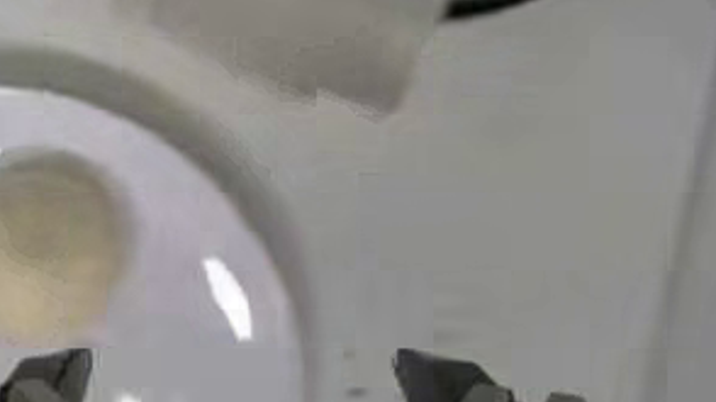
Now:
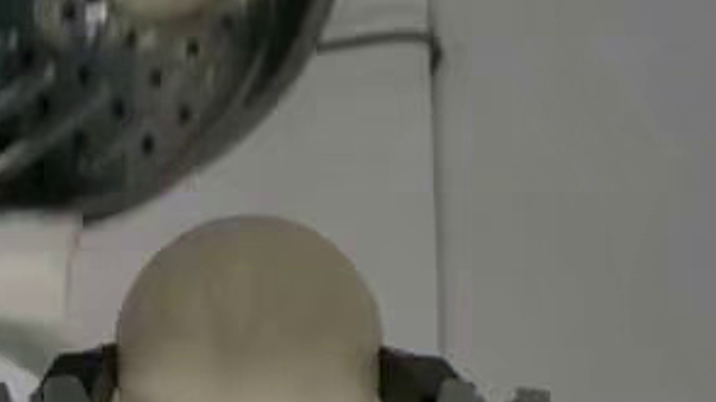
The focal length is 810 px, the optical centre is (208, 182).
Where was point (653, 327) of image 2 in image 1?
out of view
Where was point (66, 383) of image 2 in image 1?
on the gripper
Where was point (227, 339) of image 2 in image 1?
out of view
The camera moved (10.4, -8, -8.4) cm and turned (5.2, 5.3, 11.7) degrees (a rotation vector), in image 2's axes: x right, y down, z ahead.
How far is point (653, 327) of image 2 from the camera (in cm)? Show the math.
Match in image 1: out of view, so can't triangulate
Depth ≈ 63.1 cm
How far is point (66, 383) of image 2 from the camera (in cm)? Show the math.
Match in image 1: it moves with the camera, so can't triangulate
Depth ≈ 18.6 cm
